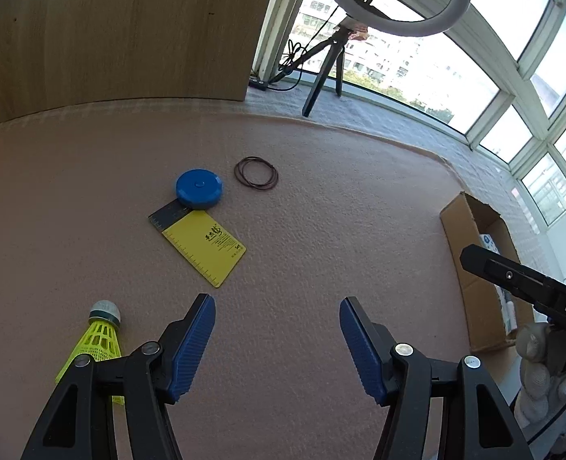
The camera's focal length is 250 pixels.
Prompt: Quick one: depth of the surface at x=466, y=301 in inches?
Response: approximately 11.3 inches

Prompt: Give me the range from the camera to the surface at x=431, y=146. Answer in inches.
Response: approximately 23.1 inches

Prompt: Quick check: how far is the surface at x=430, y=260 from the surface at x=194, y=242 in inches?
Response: approximately 12.2 inches

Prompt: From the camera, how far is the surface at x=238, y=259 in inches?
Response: approximately 9.1 inches

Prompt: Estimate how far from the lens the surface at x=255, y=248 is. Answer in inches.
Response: approximately 9.6 inches

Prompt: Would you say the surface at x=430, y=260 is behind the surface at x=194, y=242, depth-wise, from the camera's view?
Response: yes

